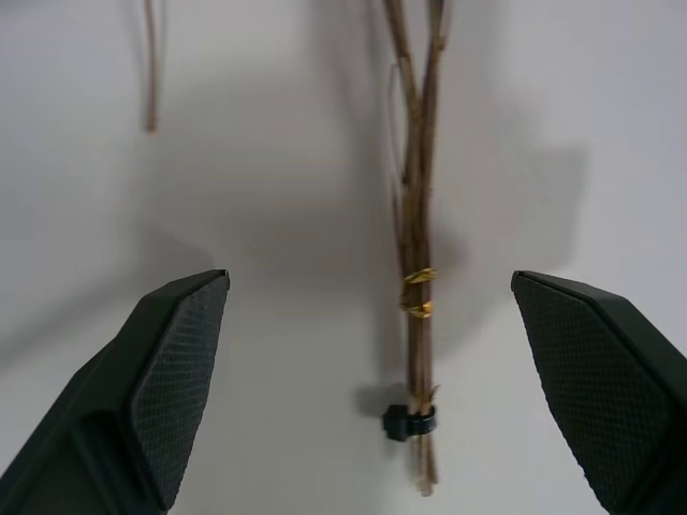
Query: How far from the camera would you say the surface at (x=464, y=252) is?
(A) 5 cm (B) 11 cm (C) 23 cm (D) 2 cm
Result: B
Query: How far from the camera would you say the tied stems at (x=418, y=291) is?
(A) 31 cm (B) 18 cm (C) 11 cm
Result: C
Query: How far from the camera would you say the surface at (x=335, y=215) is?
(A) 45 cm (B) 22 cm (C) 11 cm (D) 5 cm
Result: C
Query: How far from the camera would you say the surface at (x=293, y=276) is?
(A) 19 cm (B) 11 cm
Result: B
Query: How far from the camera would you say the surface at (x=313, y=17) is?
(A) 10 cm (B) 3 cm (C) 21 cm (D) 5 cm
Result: A
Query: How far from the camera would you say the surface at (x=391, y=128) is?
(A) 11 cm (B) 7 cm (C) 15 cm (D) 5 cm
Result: A
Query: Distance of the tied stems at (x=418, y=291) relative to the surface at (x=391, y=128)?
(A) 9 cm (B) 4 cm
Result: B
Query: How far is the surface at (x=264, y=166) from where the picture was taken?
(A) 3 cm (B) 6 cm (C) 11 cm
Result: C
